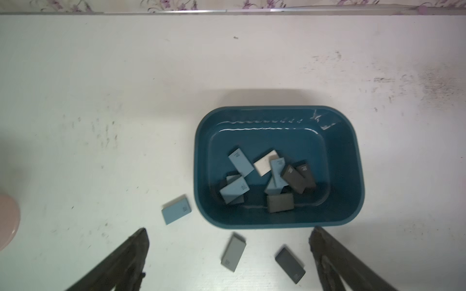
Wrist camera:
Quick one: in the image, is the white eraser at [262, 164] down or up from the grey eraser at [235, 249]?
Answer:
up
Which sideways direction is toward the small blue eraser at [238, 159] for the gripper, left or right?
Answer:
right
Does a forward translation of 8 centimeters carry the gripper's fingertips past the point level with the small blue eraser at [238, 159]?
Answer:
no
